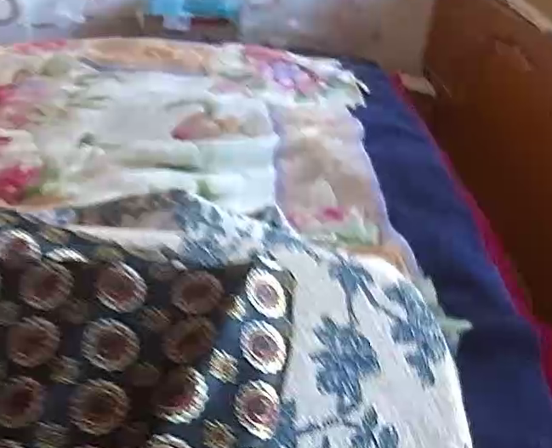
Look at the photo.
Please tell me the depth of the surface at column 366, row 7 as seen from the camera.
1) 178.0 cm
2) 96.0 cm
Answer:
1)
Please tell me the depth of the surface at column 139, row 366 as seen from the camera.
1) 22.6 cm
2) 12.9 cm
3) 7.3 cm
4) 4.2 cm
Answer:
2)
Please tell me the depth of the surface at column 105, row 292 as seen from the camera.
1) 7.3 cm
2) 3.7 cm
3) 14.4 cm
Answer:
3)
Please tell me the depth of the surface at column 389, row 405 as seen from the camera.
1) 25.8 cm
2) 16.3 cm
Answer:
2)
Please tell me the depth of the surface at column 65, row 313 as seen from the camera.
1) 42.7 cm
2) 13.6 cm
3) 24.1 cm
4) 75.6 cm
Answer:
2)
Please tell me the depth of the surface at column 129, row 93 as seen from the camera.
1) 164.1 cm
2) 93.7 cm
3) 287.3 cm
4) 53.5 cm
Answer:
2)
